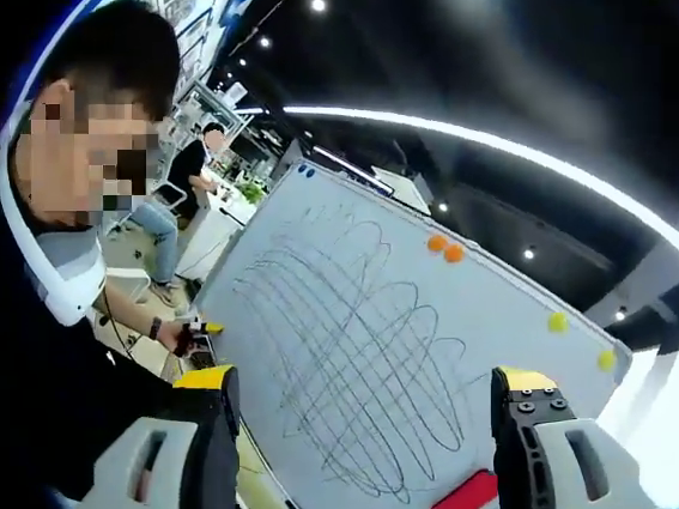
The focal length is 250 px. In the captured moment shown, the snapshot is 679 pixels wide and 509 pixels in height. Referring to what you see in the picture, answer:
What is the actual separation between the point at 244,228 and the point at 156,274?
151.2cm

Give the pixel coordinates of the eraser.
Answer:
(464, 498)

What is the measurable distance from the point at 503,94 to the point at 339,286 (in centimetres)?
211.7

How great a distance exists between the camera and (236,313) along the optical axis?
1.937ft

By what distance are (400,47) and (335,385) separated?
2.62 m

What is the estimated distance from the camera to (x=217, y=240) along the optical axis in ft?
7.24

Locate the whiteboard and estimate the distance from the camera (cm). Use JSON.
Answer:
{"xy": [395, 363], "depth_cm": 35.0}

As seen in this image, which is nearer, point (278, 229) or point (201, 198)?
point (278, 229)

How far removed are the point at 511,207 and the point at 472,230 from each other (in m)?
0.93

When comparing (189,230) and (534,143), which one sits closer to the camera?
(534,143)

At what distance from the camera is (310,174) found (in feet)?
2.18

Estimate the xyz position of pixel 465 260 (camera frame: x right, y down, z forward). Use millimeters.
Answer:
(192, 9, 353)

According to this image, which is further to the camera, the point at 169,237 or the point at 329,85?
the point at 329,85

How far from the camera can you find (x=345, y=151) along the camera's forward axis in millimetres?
4227

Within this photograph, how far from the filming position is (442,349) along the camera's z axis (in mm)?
322

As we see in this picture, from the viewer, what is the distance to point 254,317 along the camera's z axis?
547mm

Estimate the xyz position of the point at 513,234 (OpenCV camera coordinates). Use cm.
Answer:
(231.3, -28.5, 280.1)

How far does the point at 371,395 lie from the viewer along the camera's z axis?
1.136ft

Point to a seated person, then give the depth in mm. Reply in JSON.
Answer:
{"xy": [186, 189], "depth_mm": 2114}

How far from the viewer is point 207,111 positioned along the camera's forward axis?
351.6 cm
